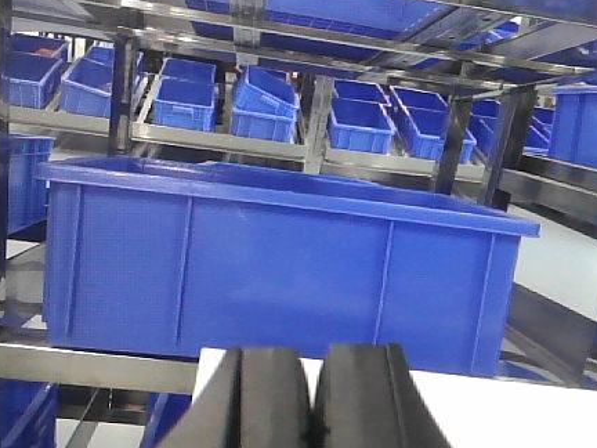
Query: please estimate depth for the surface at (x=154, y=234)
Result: approximately 24.8 inches
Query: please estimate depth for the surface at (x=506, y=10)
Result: approximately 22.8 inches
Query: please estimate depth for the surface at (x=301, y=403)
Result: approximately 4.0 inches
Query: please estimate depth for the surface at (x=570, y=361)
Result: approximately 32.4 inches
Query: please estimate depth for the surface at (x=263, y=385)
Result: approximately 4.1 inches
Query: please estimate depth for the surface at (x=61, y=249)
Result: approximately 24.8 inches
